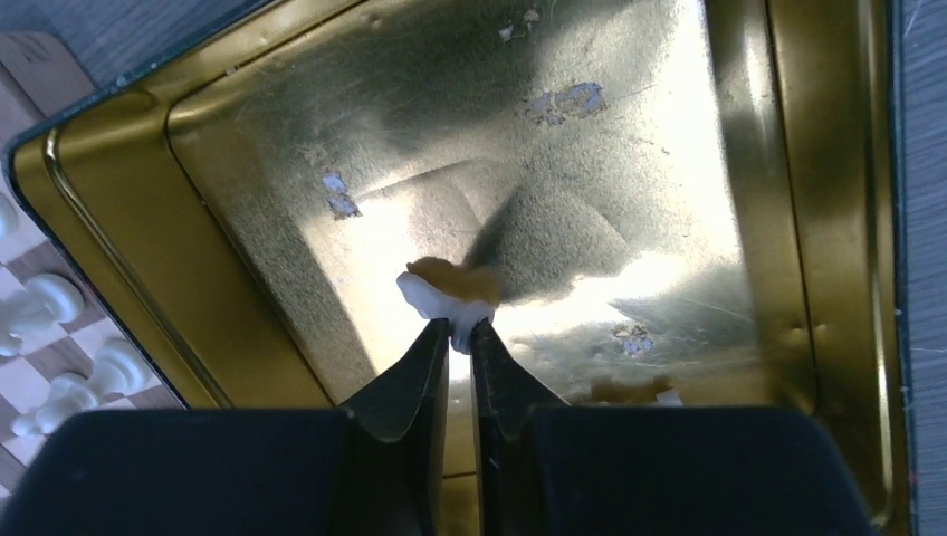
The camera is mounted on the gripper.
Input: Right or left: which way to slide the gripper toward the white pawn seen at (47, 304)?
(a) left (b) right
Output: (a) left
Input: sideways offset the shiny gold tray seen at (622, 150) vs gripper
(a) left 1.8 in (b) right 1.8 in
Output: (b) right 1.8 in
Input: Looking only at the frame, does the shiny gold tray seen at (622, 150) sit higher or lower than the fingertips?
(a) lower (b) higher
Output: (b) higher
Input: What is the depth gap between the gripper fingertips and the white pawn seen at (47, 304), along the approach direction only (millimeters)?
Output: 11 mm
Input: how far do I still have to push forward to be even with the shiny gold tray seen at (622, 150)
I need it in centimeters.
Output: 2.6 cm
